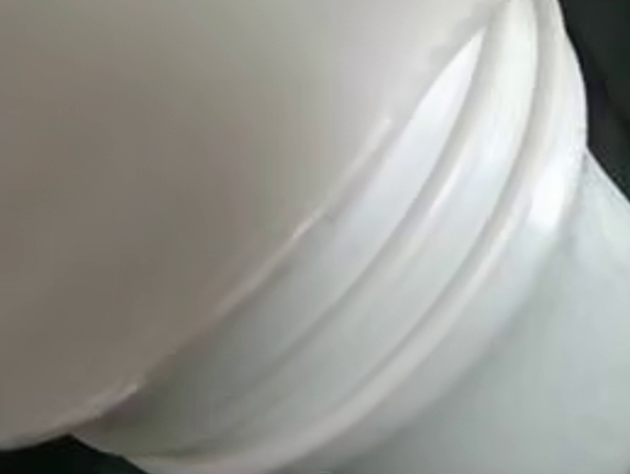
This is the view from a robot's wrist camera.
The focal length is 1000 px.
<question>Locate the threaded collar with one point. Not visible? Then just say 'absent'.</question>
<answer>409,321</answer>
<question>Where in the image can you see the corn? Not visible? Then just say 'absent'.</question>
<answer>absent</answer>
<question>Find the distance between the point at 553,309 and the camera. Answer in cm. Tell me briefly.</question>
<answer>Depth: 6.8 centimetres.</answer>
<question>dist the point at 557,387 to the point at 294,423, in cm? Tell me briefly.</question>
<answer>Just about 2.2 centimetres.</answer>
